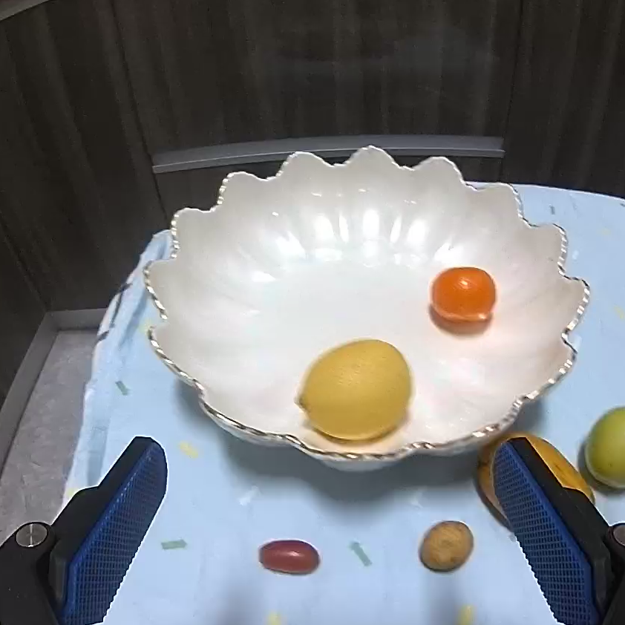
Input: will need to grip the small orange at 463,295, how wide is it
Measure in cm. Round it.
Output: 5 cm
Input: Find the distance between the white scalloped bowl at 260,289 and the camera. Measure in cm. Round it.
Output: 35 cm
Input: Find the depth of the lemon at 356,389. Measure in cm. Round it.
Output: 23 cm
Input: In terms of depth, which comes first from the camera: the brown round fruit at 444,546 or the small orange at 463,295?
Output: The brown round fruit
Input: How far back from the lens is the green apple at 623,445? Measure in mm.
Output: 209 mm
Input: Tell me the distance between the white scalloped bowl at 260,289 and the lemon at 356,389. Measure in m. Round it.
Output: 0.15 m
